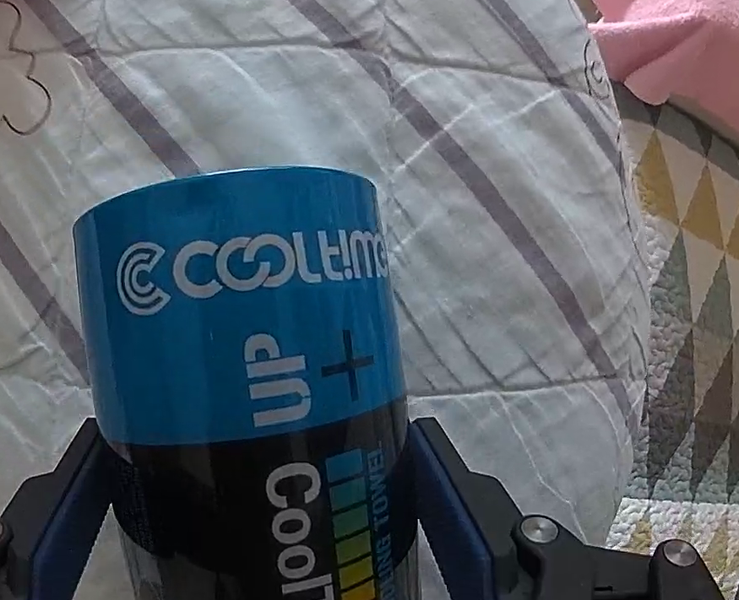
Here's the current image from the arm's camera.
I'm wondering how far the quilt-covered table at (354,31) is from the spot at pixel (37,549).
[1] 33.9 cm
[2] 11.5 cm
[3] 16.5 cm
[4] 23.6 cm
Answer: 3
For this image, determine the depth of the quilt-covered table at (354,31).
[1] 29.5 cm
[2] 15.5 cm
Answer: 2
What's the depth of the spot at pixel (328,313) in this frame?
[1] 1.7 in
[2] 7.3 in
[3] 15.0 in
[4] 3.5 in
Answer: 4
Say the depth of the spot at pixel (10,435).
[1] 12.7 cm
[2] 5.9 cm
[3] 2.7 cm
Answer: 1
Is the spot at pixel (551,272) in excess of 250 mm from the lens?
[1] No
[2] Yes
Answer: 1
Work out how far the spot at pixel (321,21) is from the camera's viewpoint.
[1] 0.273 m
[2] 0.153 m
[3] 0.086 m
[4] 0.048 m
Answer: 2
